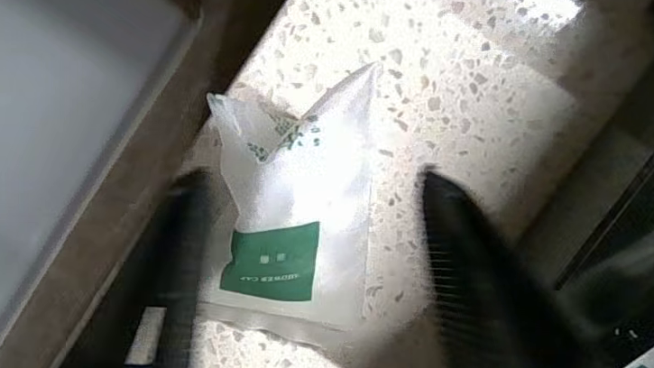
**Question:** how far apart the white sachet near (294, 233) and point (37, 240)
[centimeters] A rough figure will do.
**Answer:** Estimated: 33 centimeters.

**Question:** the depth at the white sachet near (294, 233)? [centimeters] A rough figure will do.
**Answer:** The white sachet near (294, 233) sits about 17 centimeters away.

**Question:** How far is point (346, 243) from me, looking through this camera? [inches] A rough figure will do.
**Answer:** I'd say 8 inches.

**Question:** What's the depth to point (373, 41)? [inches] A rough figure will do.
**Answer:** I'd say 8 inches.

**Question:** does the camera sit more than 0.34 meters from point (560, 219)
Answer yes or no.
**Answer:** no

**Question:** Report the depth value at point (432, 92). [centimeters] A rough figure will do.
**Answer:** It's roughly 21 centimeters from the lens.

